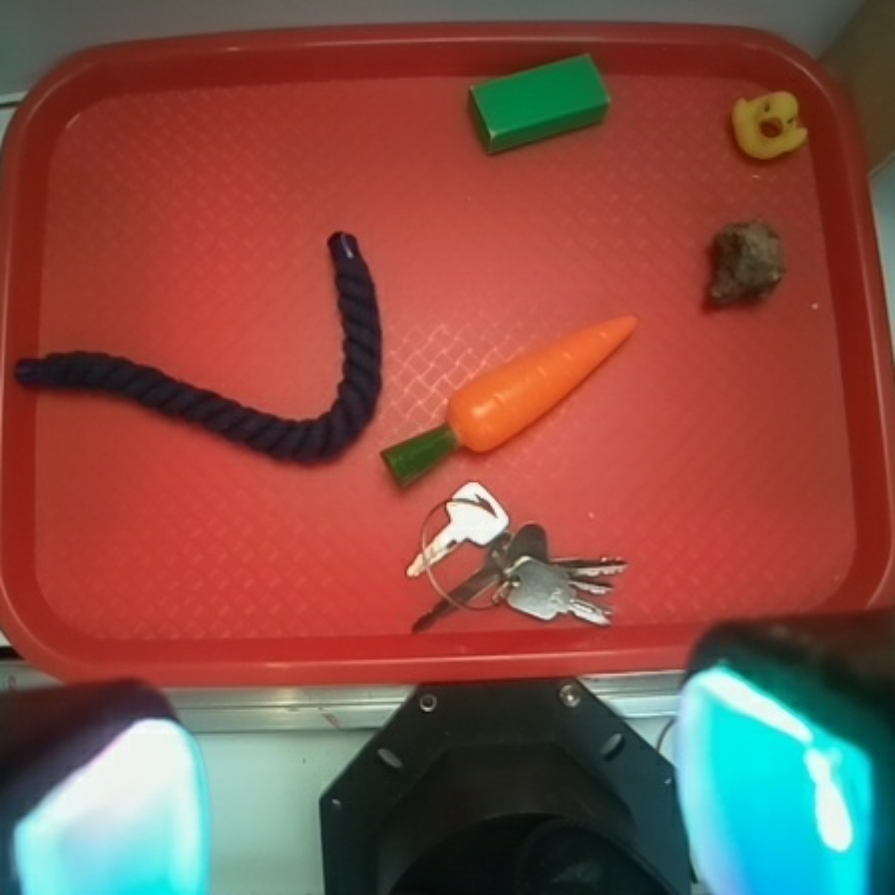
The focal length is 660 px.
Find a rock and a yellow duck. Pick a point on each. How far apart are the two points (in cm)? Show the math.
Rock: at (750, 264), depth: about 28.6 cm
Yellow duck: at (766, 128), depth: about 29.7 cm
Difference in the image plane: about 7.2 cm
Depth difference = 29.7 - 28.6 = 1.1 cm
Total distance = sqrt(difference in the image plane^2 + depth difference^2) = sqrt(7.2^2 + 1.1^2) = 7.3 cm
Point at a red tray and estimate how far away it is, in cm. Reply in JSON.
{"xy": [62, 178], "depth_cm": 31.2}
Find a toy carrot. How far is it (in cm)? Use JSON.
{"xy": [531, 389], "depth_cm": 28.3}
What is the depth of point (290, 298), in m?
0.305
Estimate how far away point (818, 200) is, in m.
0.308
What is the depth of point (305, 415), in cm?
29.9
